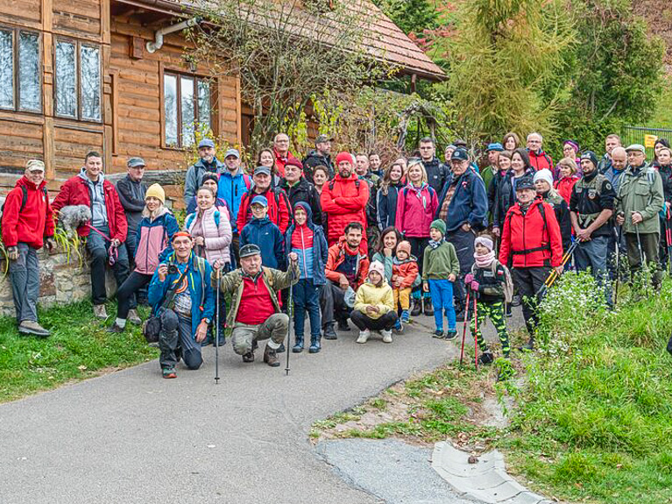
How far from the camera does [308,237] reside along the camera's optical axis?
11202 millimetres

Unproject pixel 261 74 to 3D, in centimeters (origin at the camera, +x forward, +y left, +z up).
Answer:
(1704, 144, 343)

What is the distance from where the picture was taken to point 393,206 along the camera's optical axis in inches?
512

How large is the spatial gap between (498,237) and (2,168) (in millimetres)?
8416

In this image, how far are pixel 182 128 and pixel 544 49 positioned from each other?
30.2 ft

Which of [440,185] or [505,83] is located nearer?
[440,185]

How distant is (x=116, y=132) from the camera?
17.5 meters

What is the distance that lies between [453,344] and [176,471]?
541 centimetres

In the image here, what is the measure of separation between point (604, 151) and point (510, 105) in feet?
18.5

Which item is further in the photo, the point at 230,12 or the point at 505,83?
the point at 505,83

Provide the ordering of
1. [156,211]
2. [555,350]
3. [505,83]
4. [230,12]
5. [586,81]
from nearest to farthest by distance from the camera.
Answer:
1. [555,350]
2. [156,211]
3. [230,12]
4. [505,83]
5. [586,81]

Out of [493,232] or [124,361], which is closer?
[124,361]

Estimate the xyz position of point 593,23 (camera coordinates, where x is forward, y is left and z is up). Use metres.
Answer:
(29.91, -8.82, 7.83)

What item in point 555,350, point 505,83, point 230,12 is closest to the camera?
point 555,350

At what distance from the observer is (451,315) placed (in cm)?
1171

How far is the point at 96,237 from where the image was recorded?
472 inches

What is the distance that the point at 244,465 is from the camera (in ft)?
22.6

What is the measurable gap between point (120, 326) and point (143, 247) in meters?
1.06

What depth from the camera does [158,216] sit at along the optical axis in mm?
11413

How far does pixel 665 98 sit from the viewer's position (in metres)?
39.3

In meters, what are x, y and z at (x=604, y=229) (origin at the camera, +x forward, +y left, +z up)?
(11.90, -3.65, 0.31)

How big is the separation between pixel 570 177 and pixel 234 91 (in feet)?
32.4

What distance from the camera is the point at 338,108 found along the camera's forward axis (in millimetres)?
16876
